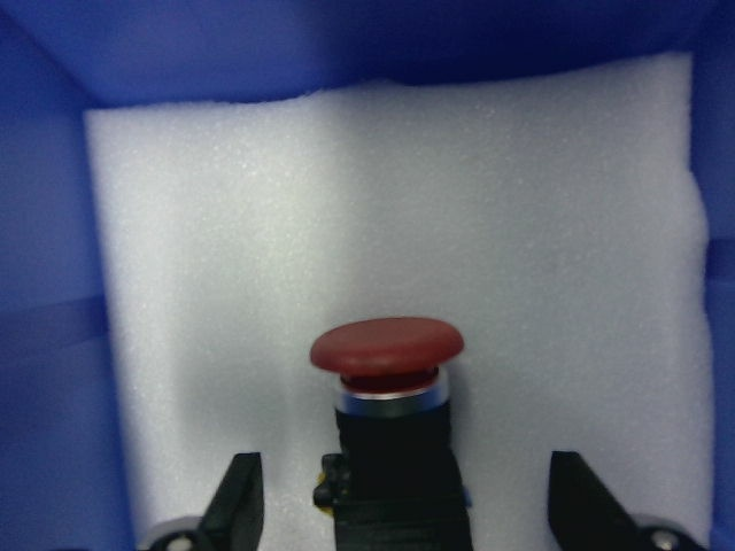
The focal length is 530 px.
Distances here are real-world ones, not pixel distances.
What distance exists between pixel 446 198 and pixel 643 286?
6.1 cm

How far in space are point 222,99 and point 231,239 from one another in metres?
0.041

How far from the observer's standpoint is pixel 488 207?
0.498 ft

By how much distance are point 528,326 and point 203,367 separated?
0.096m

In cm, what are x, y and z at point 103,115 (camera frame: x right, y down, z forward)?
(-7.7, -4.7, 15.3)

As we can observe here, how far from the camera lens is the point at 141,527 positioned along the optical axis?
160 millimetres

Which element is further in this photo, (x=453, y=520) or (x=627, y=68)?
(x=627, y=68)

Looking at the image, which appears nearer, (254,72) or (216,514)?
(216,514)

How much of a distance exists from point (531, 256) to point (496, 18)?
0.064 m

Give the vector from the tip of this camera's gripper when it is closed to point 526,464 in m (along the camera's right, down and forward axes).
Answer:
(0.033, -0.003, -0.004)

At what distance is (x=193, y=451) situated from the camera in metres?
0.158

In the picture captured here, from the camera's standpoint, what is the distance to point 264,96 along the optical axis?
154 millimetres

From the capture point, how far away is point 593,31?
5.48 inches

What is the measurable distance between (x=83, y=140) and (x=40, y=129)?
17 millimetres

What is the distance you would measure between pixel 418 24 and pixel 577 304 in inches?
3.45

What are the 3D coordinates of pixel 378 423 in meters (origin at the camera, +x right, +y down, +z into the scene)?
(0.002, 0.034, 0.126)

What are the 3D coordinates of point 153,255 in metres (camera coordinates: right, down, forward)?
(-0.063, -0.006, 0.155)

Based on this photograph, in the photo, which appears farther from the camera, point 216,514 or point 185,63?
point 185,63

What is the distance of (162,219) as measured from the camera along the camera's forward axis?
6.06 inches

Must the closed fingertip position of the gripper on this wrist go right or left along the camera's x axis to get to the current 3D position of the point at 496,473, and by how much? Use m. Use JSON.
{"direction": "right", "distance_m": 0.025}

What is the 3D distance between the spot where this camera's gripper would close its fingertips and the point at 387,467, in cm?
3.4

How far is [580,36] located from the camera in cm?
14.1

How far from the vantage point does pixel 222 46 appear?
13.7cm

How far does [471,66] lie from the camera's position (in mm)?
148
